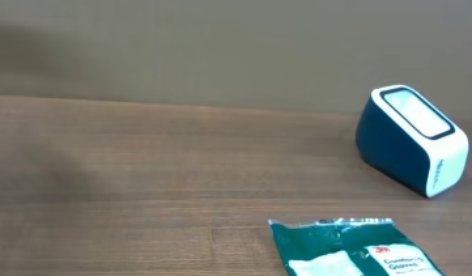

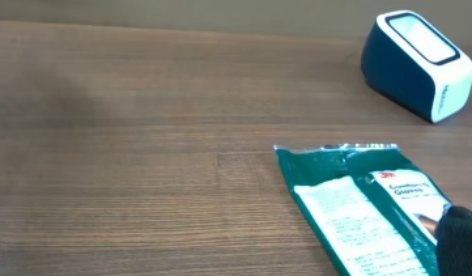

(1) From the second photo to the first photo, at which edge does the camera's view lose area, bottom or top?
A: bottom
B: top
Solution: A: bottom
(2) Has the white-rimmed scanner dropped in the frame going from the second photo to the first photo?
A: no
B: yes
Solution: B: yes
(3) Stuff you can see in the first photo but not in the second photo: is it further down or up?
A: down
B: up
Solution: B: up
